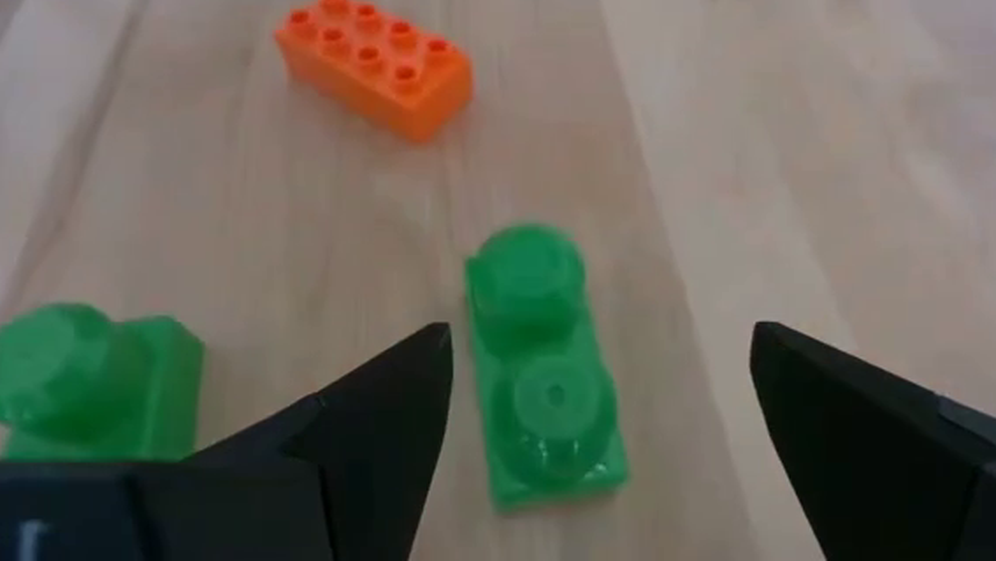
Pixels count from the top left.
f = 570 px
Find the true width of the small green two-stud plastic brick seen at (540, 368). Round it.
Approximately 3 cm
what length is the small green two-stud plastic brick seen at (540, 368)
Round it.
Approximately 6 cm
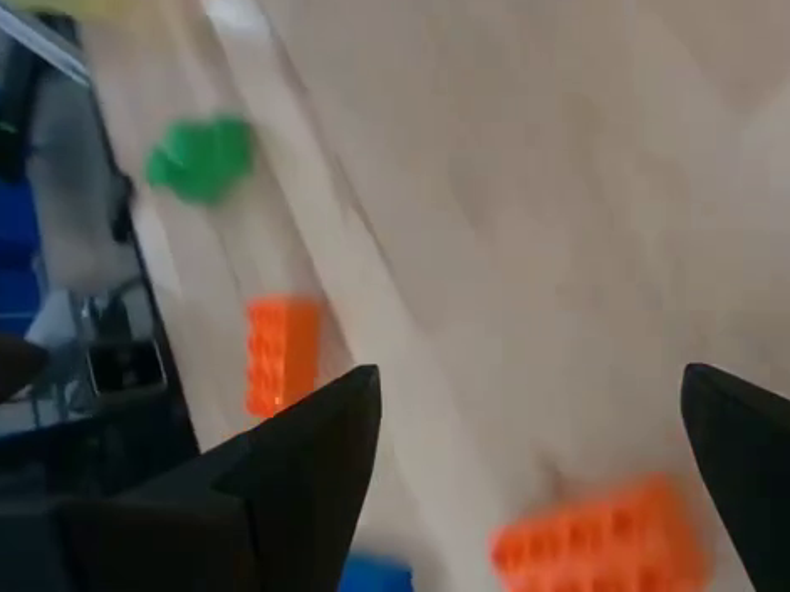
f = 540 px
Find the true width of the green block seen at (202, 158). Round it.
Approximately 6 cm
